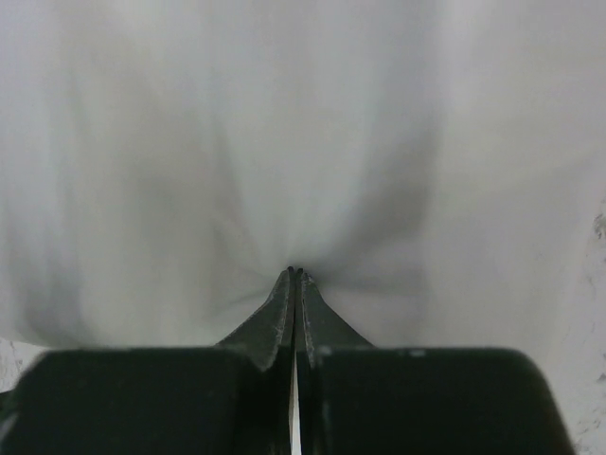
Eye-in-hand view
How far would I have to move to get from the surface at (133,124) to the surface at (318,180) in a straight line?
A) 8 centimetres B) 4 centimetres C) 2 centimetres

A) 8 centimetres

How far would I have to move to get from the surface at (559,281) to the surface at (313,225) in a straight line?
A) 18 centimetres B) 3 centimetres C) 10 centimetres D) 5 centimetres

C) 10 centimetres

How far would I have to move to get from the surface at (186,150) to the surface at (336,15) in a straight line?
A) 19 centimetres B) 8 centimetres C) 12 centimetres D) 30 centimetres

B) 8 centimetres

Is the surface at (186,150) further away from the camera than the surface at (336,15)?
A) Yes B) No

A) Yes

what depth is the surface at (133,124) at
A) 9 centimetres B) 3 centimetres C) 6 centimetres D) 15 centimetres

D) 15 centimetres

